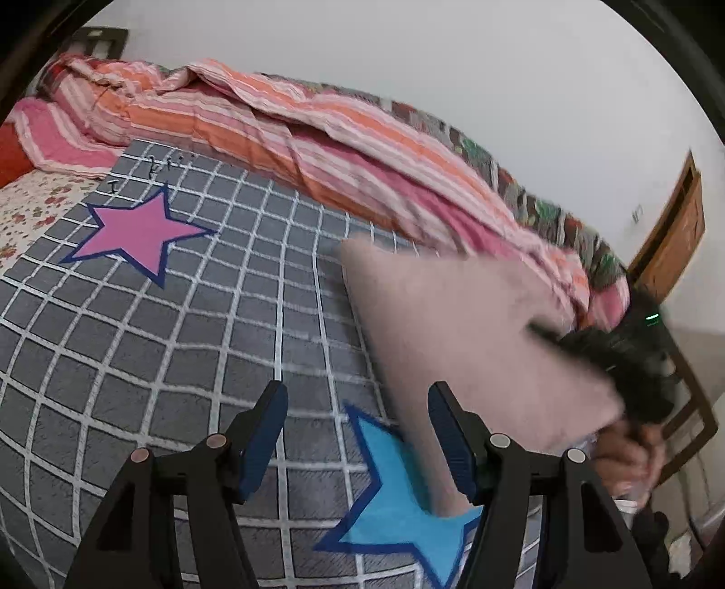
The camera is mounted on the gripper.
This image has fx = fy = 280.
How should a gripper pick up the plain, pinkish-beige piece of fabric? Pinch a fold or edge of the fabric and lift it slowly so it doesn't snag.
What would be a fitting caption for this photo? A gripper's view of a bed with a checked cover, star shapes and a heap of striped fabric.
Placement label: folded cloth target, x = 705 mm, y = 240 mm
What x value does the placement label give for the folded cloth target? The label gives an x value of 705 mm.
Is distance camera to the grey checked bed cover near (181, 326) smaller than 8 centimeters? no
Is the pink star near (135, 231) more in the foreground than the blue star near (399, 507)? no
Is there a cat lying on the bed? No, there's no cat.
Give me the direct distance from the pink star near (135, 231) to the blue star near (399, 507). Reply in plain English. The distance separating the pink star near (135, 231) and the blue star near (399, 507) is roughly 35.1 centimeters.
